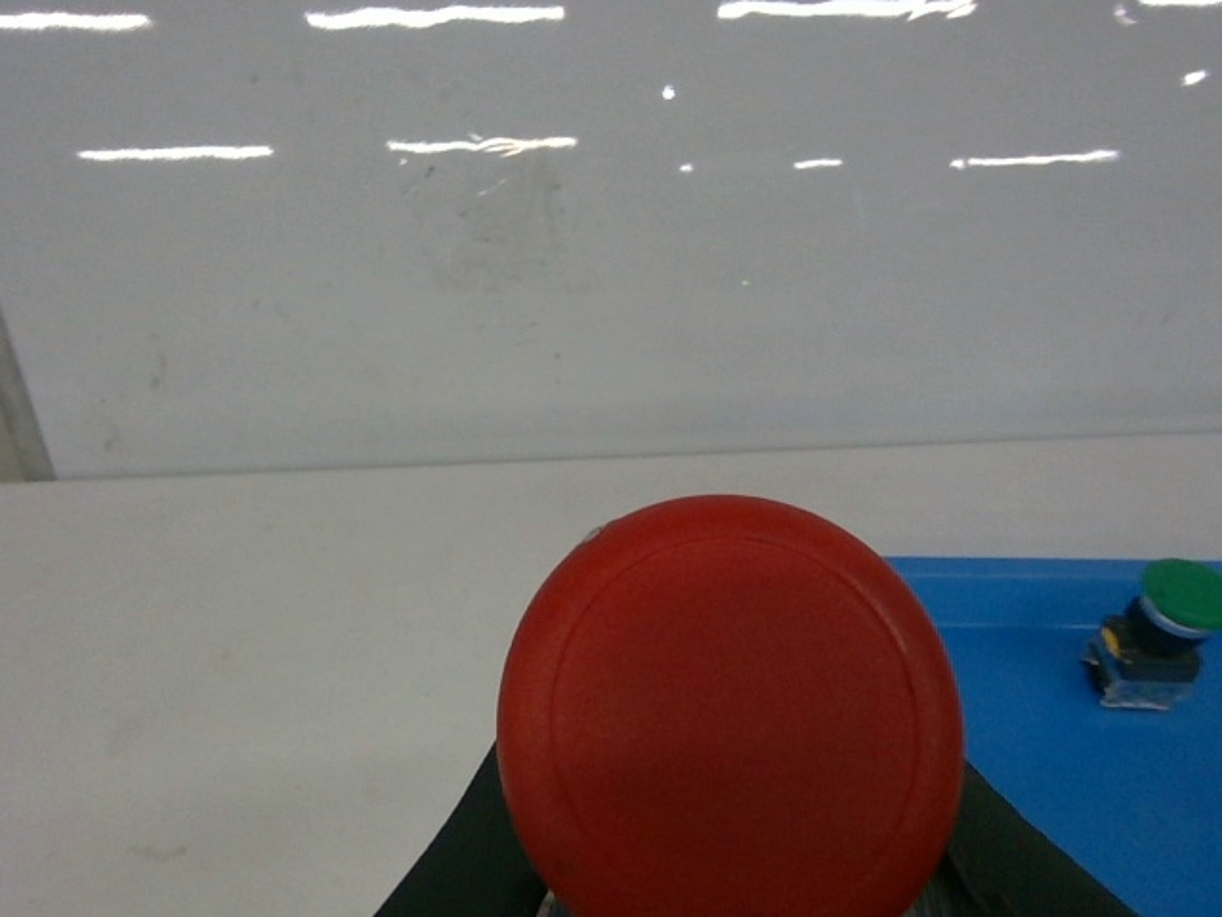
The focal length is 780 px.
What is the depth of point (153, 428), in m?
0.53
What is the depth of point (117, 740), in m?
0.38
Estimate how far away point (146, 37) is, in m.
0.43
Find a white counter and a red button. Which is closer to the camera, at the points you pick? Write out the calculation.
White counter: at (251, 633), depth ≈ 42.2 cm
Red button: at (730, 723), depth ≈ 6.3 cm
Comparison: 6.3 < 42.2
Answer: red button
